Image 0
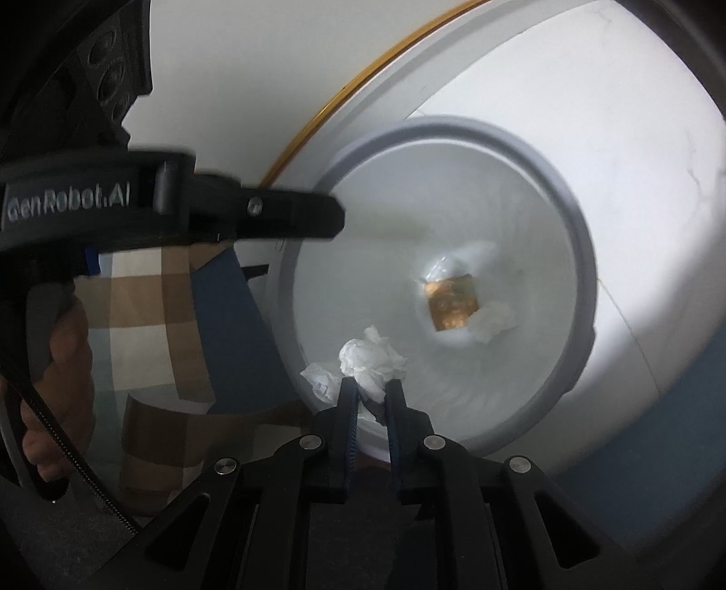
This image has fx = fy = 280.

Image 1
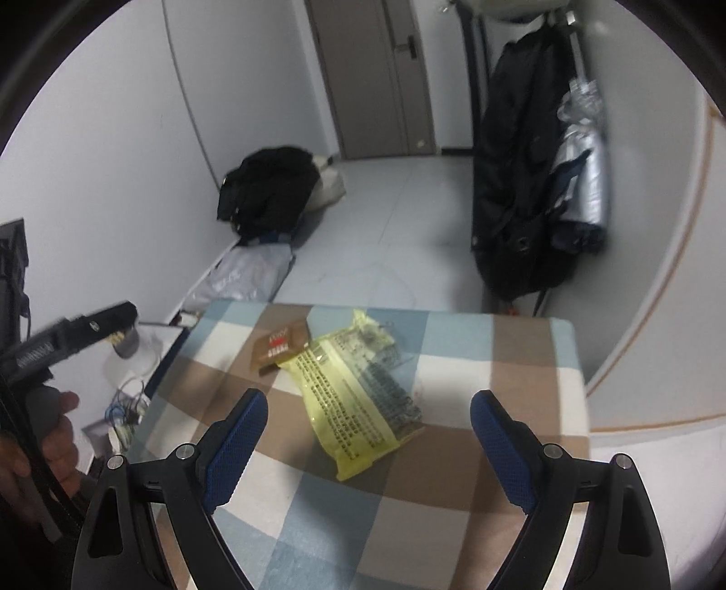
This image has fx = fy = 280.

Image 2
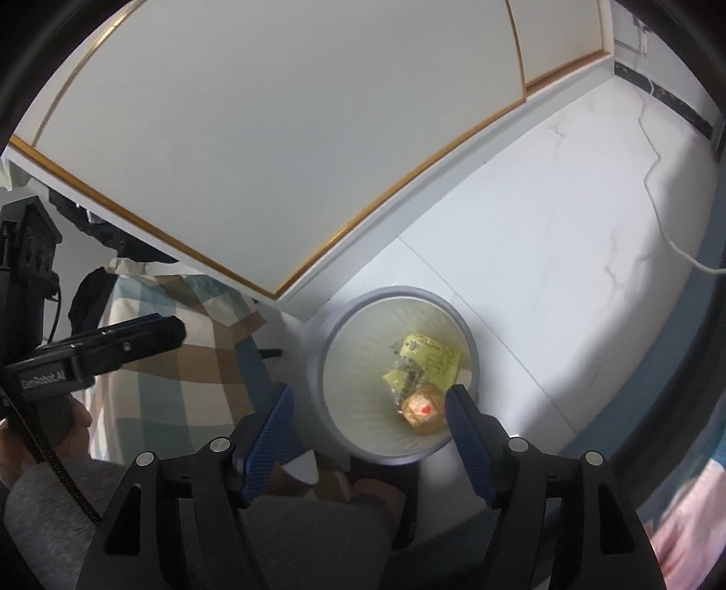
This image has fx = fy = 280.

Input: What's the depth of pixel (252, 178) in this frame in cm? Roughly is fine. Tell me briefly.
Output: Pixel (252, 178) lies at roughly 34 cm from the camera.
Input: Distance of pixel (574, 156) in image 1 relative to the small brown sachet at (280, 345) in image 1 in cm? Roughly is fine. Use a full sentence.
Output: Taking depth into account, the small brown sachet at (280, 345) in image 1 and pixel (574, 156) in image 1 are 36 cm apart.
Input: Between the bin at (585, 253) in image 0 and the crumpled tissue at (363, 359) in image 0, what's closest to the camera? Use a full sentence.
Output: In the comparison between the bin at (585, 253) in image 0 and the crumpled tissue at (363, 359) in image 0, the closer to the camera is the bin.
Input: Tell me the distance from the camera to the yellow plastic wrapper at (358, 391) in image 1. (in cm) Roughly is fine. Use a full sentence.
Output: The distance between the lens and the yellow plastic wrapper at (358, 391) in image 1 is 20 cm.
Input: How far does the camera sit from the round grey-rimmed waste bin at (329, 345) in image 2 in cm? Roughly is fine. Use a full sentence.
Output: The camera is separated from the round grey-rimmed waste bin at (329, 345) in image 2 by 35 cm.
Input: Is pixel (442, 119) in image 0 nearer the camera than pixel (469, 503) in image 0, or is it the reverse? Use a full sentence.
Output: From the camera's viewpoint, the closer of pixel (442, 119) in image 0 and pixel (469, 503) in image 0 is pixel (469, 503) in image 0.
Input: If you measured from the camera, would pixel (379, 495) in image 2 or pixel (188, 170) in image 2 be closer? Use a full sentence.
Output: When pixel (379, 495) in image 2 and pixel (188, 170) in image 2 are compared by distance to the camera, the closer is pixel (188, 170) in image 2.
